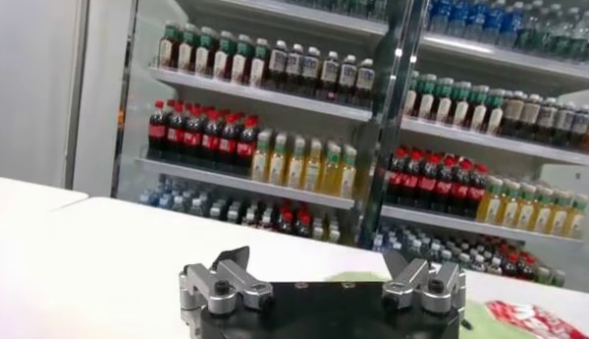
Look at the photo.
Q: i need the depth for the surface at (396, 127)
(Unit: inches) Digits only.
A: 46.6
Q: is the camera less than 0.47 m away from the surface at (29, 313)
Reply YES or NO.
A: YES
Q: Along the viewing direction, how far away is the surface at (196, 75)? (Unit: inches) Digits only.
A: 50.5
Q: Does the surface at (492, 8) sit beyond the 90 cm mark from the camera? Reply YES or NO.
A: YES
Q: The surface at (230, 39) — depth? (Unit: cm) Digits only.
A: 127.1
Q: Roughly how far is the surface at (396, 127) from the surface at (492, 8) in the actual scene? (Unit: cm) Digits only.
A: 64.8
